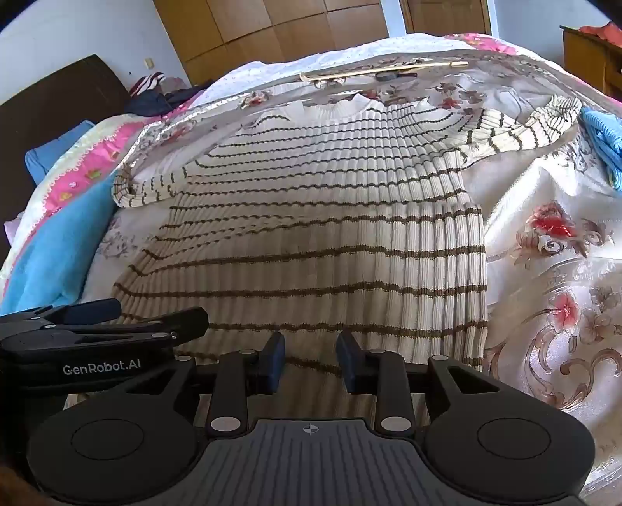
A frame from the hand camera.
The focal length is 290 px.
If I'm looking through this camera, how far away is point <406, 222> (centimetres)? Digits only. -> 20.1
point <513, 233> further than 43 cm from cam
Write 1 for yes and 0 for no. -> 0
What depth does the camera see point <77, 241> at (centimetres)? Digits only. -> 34.8
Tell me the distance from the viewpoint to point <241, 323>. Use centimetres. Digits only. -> 20.3
